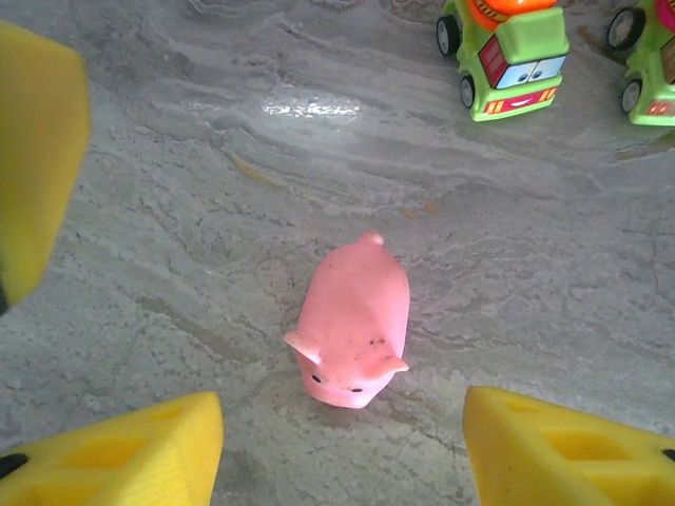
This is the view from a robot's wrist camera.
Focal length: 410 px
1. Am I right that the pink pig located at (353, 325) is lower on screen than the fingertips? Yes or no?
no
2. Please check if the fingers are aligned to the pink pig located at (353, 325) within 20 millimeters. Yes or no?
yes
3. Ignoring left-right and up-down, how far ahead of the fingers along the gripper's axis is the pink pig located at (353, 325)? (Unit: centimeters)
2.1 centimeters
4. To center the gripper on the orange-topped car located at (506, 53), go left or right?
right
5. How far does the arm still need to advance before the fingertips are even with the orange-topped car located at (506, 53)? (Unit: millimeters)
62 millimeters
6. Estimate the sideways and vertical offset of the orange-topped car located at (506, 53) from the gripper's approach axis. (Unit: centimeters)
right 4.8 centimeters, then up 7.4 centimeters
